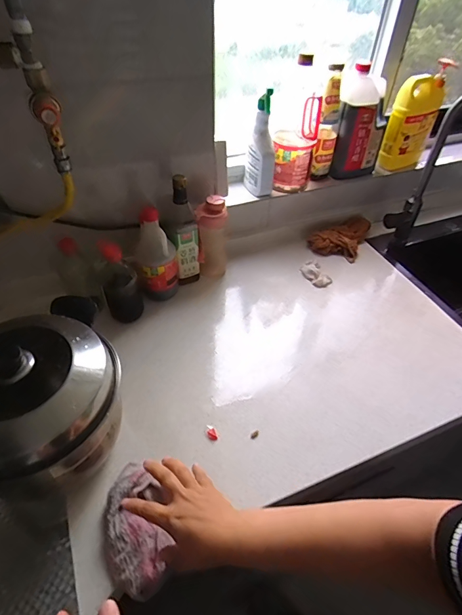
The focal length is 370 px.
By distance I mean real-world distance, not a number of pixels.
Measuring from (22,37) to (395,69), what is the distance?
90.0 centimetres

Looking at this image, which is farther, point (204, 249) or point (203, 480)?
point (204, 249)

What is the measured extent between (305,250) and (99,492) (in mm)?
793

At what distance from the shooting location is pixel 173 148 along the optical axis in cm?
82.8

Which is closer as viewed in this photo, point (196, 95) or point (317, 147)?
point (196, 95)

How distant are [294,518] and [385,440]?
0.325 metres

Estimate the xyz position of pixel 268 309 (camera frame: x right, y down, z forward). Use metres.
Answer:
(0.131, 0.008, 1.295)

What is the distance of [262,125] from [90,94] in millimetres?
379

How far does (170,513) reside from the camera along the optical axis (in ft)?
1.435

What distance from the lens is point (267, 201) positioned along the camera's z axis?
0.960 m

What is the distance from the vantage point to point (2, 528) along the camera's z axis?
0.522m

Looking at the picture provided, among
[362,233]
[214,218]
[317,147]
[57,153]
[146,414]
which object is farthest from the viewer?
[362,233]

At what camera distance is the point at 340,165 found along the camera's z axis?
100.5cm

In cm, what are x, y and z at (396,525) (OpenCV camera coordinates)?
(15.5, 20.4, 34.8)

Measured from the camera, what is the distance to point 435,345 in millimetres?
815

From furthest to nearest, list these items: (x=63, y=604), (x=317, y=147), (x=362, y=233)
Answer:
1. (x=362, y=233)
2. (x=317, y=147)
3. (x=63, y=604)

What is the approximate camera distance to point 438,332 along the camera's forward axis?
2.762ft

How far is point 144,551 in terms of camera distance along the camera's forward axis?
0.501 metres

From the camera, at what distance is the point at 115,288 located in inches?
30.31

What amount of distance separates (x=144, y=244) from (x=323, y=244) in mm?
489

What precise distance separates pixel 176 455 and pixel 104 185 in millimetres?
646

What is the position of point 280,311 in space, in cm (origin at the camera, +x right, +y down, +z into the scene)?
(17.4, 1.5, 131.0)

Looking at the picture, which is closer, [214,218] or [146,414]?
[146,414]
